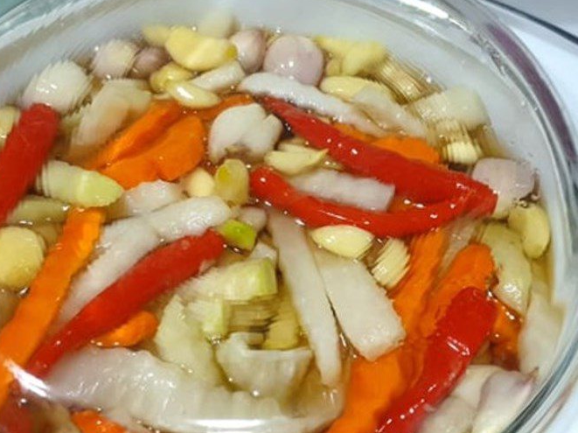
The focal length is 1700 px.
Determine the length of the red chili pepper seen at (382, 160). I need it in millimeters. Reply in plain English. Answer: Physically, the red chili pepper seen at (382, 160) is about 73 millimeters in length.
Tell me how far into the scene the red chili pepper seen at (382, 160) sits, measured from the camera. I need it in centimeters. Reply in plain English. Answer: From where the picture was taken, the red chili pepper seen at (382, 160) is about 48.8 centimeters away.
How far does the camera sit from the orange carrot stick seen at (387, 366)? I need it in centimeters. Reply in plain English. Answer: The orange carrot stick seen at (387, 366) appears at a camera distance of 45.7 centimeters.
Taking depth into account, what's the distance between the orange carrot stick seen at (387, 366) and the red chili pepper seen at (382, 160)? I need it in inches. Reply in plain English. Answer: In the real scene, the orange carrot stick seen at (387, 366) and the red chili pepper seen at (382, 160) are separated by 2.6 inches, point to point.
